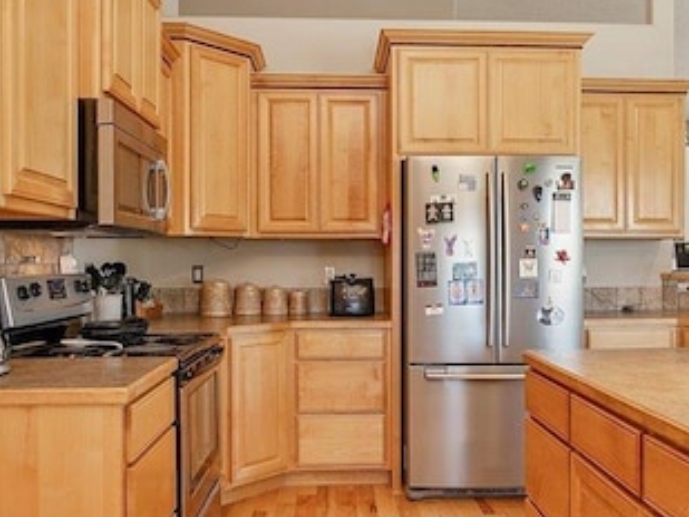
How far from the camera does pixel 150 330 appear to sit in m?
3.24

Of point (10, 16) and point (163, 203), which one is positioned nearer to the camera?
point (10, 16)

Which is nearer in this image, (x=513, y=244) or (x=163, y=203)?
(x=163, y=203)

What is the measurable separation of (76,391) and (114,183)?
831 millimetres

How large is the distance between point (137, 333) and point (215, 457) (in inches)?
23.8

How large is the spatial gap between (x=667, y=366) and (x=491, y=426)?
1583 millimetres

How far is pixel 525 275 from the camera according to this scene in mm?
3488

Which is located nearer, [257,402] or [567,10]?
[257,402]

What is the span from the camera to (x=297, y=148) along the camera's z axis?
3.97m

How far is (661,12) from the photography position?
4259 mm

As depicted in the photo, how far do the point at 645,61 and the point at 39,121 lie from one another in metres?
3.69

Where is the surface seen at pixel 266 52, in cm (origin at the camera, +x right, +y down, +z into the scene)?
(-49, -130, 433)

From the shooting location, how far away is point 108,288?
322 cm

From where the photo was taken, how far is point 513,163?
3474mm

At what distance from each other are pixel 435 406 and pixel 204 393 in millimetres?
1337

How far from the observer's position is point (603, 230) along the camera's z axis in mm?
4122

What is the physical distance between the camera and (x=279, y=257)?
4.27m

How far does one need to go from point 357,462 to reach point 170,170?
1.79 metres

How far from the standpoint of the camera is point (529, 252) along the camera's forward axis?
137 inches

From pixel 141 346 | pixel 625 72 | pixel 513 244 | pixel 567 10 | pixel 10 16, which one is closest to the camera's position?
pixel 10 16

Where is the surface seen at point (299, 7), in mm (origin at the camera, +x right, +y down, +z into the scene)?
(-431, -2483, 6745)

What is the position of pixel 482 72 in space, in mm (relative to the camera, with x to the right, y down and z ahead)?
(729, -977, 3553)

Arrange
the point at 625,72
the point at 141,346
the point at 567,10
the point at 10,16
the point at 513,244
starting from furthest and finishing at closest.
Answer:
the point at 567,10 → the point at 625,72 → the point at 513,244 → the point at 141,346 → the point at 10,16
